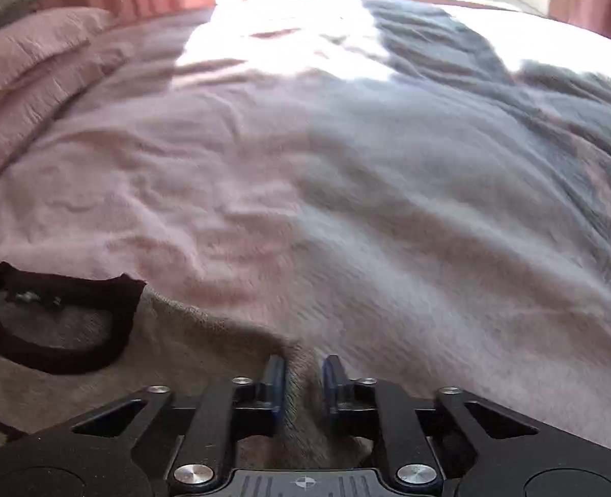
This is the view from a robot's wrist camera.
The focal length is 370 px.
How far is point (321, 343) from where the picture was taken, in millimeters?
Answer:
183mm
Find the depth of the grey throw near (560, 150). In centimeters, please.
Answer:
28.0cm
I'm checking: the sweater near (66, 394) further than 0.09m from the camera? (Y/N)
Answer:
Y
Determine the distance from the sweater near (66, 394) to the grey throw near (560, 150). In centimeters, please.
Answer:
41.2cm
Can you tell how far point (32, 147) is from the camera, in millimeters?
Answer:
424mm
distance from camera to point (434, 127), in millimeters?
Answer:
300mm
